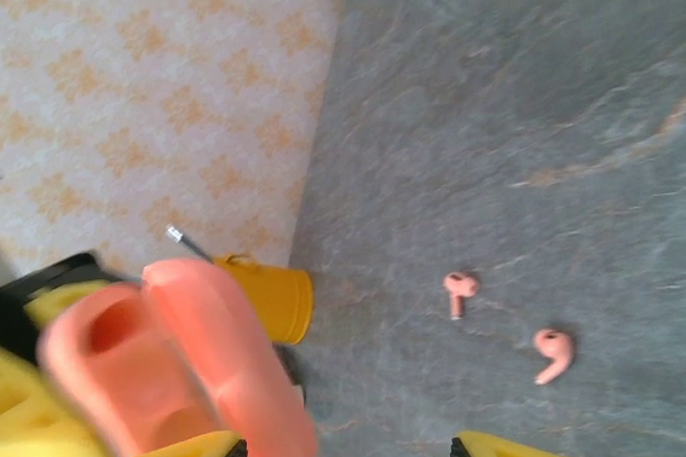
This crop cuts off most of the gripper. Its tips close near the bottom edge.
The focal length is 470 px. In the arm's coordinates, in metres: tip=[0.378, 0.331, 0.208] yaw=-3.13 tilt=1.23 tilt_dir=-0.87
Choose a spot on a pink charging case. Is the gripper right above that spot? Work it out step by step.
Pink charging case: at (184, 352)
Going straight down, the gripper lands: right of the picture
Offset right in the picture ≈ -0.024 m
Offset up in the picture ≈ 0.021 m
Picture right, in the arm's axes = (cos(yaw), sin(yaw)) = (cos(-3.13), sin(-3.13)) = (-1.000, -0.012)
Picture up, in the arm's axes = (-sin(yaw), cos(yaw)) = (0.012, -1.000)
Move = offset right × picture right + offset up × picture up = -0.024 × (-1.000, -0.012) + 0.021 × (0.012, -1.000) = (0.024, -0.021) m
New position = tip + move = (0.378, 0.331) + (0.024, -0.021) = (0.402, 0.310) m
Length of the move = √(0.024² + (-0.021)²) = 0.032 m
Lined up (within 0.02 m)? 0.032 ≥ 0.02, so no
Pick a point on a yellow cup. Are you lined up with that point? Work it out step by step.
Yellow cup: at (276, 301)
Going straight down, the gripper lands: right of the picture
Offset right in the picture ≈ -0.394 m
Offset up in the picture ≈ 0.158 m
Picture right, in the arm's axes = (cos(yaw), sin(yaw)) = (cos(-3.13), sin(-3.13)) = (-1.000, -0.012)
Picture up, in the arm's axes = (-sin(yaw), cos(yaw)) = (0.012, -1.000)
Move = offset right × picture right + offset up × picture up = -0.394 × (-1.000, -0.012) + 0.158 × (0.012, -1.000) = (0.396, -0.153) m
New position = tip + move = (0.378, 0.331) + (0.396, -0.153) = (0.774, 0.178) m
Length of the move = √(0.396² + (-0.153)²) = 0.425 m
Lined up (within 0.02 m)? 0.425 ≥ 0.02, so no
